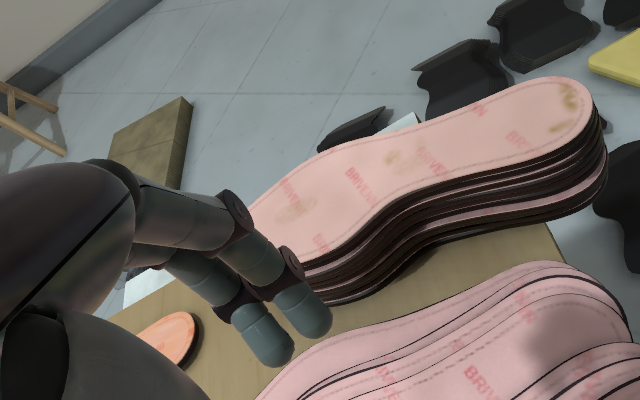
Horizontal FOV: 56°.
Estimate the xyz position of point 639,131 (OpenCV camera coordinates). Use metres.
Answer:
(0.426, -0.091, 0.800)

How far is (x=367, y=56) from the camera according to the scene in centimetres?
122.1

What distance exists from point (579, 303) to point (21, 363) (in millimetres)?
288

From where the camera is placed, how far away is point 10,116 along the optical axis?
174.4 centimetres

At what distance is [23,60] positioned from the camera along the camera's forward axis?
6.997 ft

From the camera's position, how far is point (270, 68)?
1406 mm

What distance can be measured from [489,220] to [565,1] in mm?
787

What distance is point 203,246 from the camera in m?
0.17

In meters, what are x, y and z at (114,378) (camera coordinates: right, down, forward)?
(-0.027, 0.023, 0.079)

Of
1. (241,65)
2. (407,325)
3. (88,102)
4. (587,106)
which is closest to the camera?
(587,106)

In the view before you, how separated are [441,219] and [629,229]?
439mm

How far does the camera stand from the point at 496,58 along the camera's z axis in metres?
1.02

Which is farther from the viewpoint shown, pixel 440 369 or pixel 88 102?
pixel 88 102

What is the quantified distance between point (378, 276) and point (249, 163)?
892mm

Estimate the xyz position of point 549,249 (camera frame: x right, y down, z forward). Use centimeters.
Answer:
(13.2, 2.9, 34.5)

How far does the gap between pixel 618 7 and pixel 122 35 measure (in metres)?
1.65

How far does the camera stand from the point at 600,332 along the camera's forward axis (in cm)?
29.5

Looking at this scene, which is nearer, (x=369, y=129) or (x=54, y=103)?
(x=369, y=129)

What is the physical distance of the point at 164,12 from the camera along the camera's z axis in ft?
6.42

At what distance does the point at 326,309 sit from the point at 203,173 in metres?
1.16

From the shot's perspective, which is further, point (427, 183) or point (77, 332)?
point (427, 183)

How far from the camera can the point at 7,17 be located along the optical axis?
79.08 inches

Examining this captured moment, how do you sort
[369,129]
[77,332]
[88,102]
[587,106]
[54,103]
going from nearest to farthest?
[77,332] < [587,106] < [369,129] < [88,102] < [54,103]
